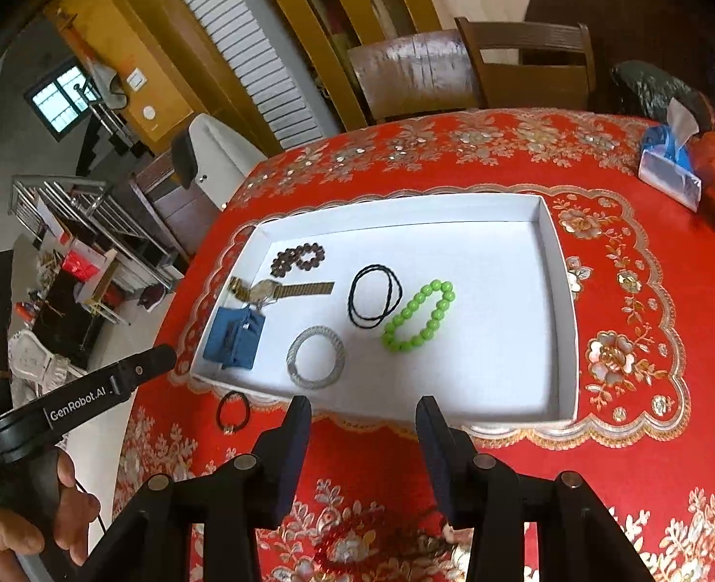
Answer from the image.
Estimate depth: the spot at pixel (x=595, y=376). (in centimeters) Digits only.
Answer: 16.5
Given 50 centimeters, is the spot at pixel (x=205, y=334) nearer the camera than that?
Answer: yes
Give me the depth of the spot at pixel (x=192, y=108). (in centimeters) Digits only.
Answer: 83.6
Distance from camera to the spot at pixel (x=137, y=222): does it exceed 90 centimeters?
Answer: yes
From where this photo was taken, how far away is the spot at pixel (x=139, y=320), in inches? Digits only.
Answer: 81.2
